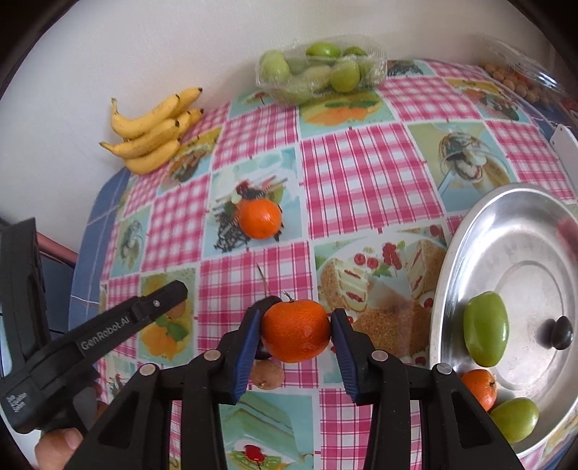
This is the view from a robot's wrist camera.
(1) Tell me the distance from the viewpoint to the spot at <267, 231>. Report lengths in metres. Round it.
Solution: 0.19 metres
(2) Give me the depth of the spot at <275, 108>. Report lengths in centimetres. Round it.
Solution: 29 centimetres
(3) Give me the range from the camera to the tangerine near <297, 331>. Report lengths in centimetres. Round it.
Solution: 10 centimetres
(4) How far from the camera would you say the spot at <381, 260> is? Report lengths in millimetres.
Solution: 168 millimetres
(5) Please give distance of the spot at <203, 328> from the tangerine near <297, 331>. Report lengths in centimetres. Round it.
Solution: 14 centimetres
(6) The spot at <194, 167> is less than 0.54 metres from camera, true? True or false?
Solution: True
